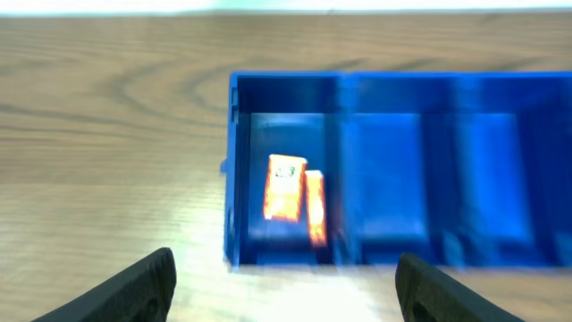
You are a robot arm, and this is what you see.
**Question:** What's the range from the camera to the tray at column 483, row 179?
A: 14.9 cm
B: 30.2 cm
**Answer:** B

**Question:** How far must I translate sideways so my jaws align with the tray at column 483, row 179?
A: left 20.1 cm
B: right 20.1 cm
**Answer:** B

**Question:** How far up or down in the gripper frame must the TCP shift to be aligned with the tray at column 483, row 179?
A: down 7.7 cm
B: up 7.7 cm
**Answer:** A

